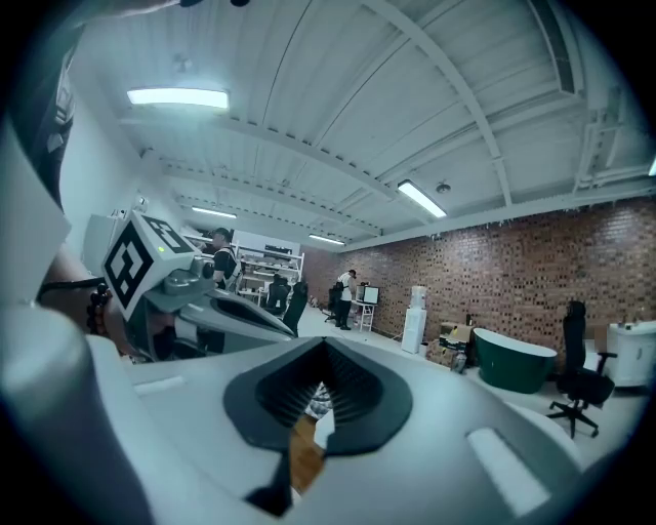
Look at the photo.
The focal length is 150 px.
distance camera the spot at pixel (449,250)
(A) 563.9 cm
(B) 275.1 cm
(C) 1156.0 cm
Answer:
B
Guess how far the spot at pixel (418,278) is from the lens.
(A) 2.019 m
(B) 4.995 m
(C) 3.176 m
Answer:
C
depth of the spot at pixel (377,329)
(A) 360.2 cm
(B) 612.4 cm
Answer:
A
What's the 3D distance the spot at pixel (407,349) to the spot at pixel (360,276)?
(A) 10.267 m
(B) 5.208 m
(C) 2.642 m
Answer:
C
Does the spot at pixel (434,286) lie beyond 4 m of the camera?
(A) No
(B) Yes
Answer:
A
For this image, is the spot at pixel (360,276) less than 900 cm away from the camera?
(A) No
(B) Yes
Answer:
B
